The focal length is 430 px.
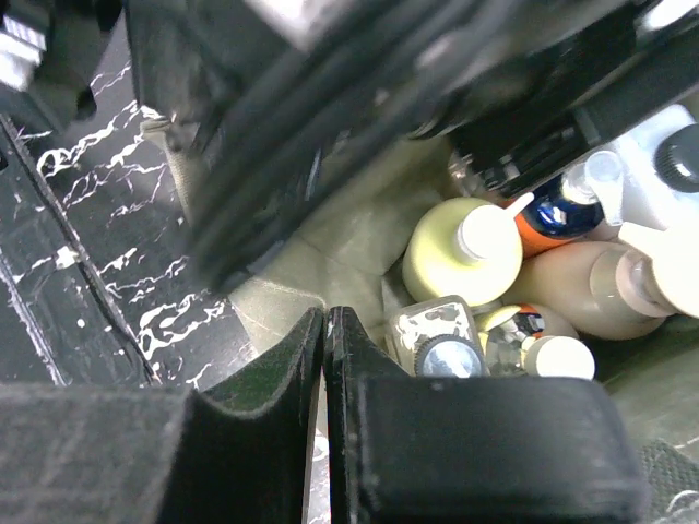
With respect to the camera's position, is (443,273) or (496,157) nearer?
(496,157)

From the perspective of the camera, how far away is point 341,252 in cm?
35.5

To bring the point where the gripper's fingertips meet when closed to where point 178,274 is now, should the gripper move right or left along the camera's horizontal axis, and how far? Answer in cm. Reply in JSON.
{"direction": "left", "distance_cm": 15.9}

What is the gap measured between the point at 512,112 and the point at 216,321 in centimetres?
33.4

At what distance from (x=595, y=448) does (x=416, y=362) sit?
0.636 feet

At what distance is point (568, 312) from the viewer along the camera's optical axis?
0.930 ft

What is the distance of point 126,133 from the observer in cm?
44.2

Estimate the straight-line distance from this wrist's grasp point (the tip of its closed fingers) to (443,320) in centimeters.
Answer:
10.5

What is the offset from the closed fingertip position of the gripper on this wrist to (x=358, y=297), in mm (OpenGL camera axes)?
(15, -9, -209)

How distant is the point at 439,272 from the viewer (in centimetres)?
28.5

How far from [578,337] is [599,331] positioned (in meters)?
0.013

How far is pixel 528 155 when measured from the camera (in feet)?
0.542

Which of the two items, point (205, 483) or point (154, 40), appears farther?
point (154, 40)

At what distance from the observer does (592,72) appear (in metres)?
0.124

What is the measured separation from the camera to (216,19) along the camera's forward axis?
0.199ft

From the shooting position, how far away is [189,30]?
0.067 m

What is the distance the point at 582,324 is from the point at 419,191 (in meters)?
0.148

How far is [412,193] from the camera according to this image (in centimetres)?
33.6

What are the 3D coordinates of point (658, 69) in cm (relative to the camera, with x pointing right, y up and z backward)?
(9.1, 5.8, -12.6)

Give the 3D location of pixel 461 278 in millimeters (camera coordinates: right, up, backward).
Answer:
(72, -8, -280)

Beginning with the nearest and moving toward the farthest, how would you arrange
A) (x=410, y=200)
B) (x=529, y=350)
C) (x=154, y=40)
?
1. (x=154, y=40)
2. (x=529, y=350)
3. (x=410, y=200)

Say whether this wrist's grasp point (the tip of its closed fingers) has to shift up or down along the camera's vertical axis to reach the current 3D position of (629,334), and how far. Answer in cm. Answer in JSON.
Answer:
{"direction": "down", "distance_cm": 2.6}

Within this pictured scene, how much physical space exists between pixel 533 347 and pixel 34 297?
455 millimetres

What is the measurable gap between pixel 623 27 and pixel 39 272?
501 millimetres

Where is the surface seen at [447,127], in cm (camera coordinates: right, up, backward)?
(3.0, 4.3, -13.1)

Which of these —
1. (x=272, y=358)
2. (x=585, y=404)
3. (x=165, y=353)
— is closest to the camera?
(x=585, y=404)
